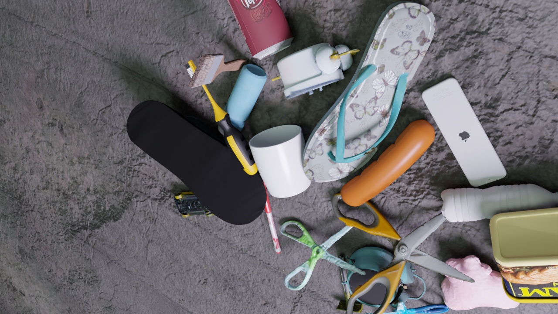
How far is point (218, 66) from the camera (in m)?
0.55
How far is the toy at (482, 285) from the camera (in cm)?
56.2
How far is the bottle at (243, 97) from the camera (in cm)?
62.6
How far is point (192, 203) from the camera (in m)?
0.74
